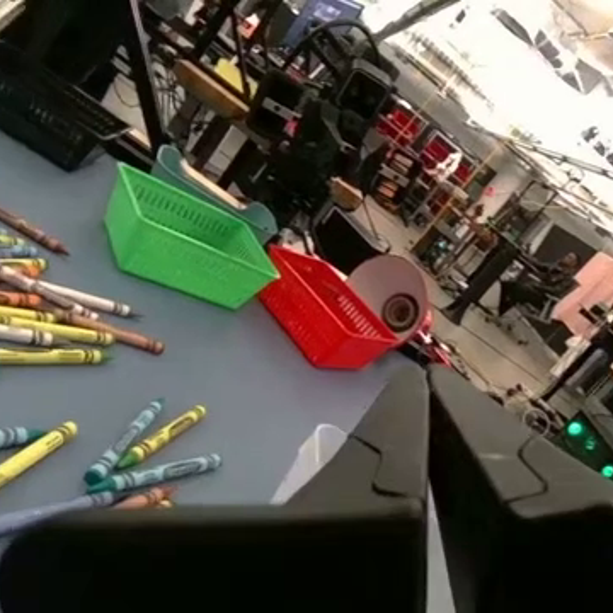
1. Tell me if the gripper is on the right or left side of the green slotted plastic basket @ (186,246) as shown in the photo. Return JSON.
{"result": "right"}
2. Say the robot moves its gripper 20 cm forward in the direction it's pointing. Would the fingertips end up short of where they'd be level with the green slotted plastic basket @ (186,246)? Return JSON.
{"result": true}
